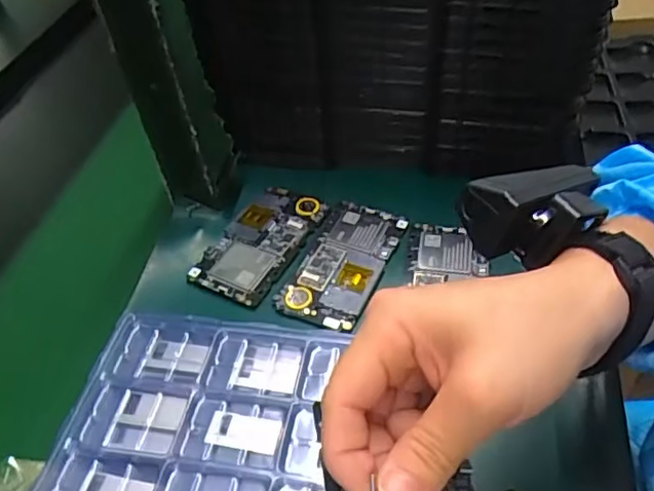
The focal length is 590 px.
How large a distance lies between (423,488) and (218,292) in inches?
11.50

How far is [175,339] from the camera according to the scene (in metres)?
0.42

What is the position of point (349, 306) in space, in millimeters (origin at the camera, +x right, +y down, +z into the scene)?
(17, 46, 439)

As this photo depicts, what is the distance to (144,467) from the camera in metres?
0.35

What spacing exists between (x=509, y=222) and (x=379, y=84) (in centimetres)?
27.1

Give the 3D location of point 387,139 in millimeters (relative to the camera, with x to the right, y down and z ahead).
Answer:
(55, -97, 535)

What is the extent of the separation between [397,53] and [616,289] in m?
0.30

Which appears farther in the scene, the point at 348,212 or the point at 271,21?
the point at 348,212

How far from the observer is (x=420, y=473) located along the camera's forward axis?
0.657ft

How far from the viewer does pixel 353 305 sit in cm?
44.0

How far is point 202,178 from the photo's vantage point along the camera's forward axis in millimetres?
488

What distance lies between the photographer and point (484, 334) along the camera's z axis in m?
0.20

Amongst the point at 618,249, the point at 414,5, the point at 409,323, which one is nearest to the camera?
the point at 409,323

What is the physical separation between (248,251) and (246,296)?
0.151ft

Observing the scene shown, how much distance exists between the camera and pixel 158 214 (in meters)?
0.51

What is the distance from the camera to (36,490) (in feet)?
1.13

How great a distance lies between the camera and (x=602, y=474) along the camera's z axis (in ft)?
1.09

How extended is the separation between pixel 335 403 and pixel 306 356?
0.19 meters

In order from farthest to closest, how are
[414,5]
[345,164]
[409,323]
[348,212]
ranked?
[345,164] → [348,212] → [414,5] → [409,323]

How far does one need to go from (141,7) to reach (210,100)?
10.2 centimetres

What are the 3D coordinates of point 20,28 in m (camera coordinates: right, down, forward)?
(-0.478, -0.338, 0.938)

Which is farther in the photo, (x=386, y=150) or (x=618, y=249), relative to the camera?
(x=386, y=150)
